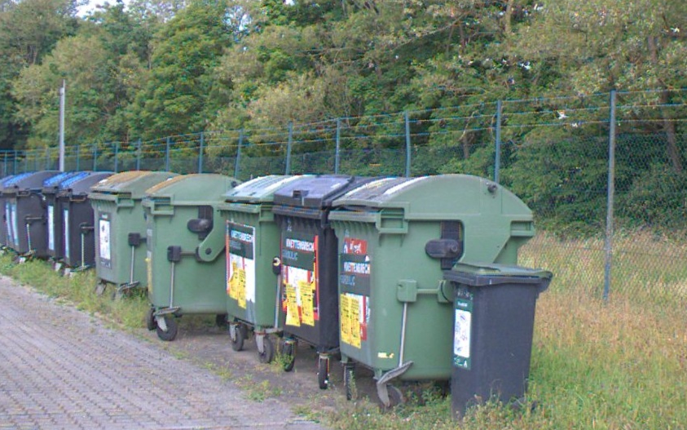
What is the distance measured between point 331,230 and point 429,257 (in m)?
1.28

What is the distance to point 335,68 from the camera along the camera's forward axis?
195ft

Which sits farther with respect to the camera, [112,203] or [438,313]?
[112,203]

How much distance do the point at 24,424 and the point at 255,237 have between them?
337 centimetres

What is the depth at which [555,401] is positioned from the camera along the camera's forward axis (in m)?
7.58

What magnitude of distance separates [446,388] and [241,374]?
1.88m

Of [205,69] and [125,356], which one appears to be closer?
[125,356]

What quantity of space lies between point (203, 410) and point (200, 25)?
219 feet

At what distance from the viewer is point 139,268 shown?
567 inches

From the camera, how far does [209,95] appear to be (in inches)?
2872

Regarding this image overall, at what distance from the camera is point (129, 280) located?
47.2ft

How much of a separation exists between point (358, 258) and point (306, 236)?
1057mm

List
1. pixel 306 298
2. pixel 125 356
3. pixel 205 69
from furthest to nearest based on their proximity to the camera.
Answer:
pixel 205 69
pixel 125 356
pixel 306 298

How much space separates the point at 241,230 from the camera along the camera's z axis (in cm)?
1127

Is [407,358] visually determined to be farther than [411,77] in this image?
No

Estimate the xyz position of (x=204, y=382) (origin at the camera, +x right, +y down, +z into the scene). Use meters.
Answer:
(-0.96, 1.10, 9.31)

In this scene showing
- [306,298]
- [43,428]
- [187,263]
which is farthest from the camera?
[187,263]

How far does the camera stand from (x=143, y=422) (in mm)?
7841

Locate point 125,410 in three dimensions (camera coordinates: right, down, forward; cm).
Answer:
(-132, 113, 819)

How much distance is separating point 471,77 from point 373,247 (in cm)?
3945

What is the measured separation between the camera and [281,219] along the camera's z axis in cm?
1021

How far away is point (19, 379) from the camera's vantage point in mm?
9223

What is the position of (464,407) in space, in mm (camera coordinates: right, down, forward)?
(709, 1080, 7765)
